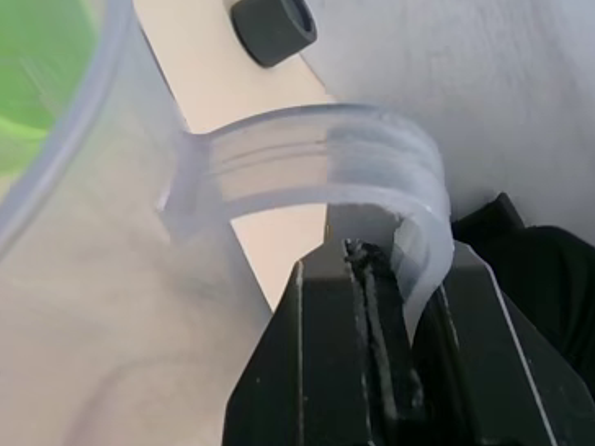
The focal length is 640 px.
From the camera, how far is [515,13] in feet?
2.31

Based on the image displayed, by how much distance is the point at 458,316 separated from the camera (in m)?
0.07

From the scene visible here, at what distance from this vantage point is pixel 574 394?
0.06 meters

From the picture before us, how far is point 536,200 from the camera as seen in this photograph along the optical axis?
33.85 inches

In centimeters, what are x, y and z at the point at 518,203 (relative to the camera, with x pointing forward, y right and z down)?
(86.8, 30.3, -2.7)

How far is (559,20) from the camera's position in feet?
2.30

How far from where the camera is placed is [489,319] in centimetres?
6.6

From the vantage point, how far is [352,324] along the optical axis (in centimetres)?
6.4

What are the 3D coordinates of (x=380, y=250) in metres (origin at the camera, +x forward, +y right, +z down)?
(0.079, 0.010, 0.003)

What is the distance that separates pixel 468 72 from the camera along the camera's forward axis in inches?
29.90

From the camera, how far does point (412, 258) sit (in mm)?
72
